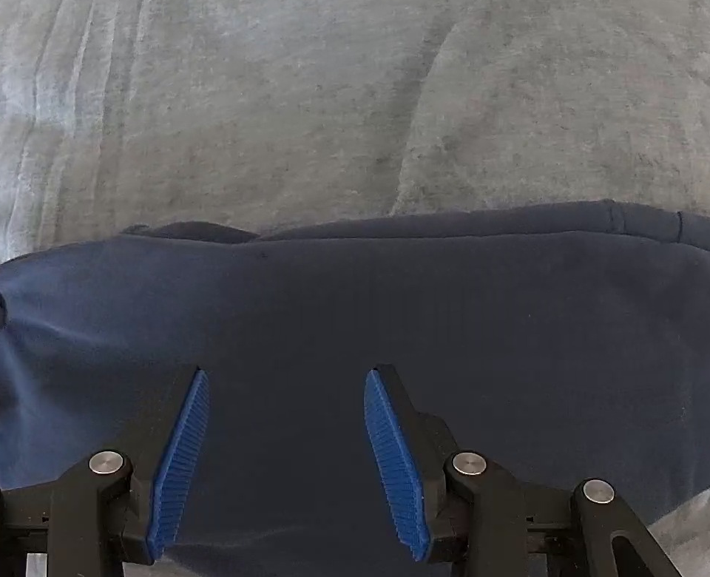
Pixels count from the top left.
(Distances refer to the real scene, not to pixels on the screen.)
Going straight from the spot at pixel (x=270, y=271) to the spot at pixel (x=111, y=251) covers 6.6 cm.
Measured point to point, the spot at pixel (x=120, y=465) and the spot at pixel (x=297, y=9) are 21.7 cm apart.
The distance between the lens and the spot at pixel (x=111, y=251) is 16.2 cm.
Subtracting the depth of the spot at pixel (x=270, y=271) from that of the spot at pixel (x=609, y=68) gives 2.5 cm.
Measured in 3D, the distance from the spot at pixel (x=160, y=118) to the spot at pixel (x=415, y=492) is 20.0 cm.
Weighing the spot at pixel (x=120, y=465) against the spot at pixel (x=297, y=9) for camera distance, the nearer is the spot at pixel (x=120, y=465).
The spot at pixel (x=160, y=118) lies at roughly 19.7 cm from the camera.
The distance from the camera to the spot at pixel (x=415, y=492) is 7.4 cm.
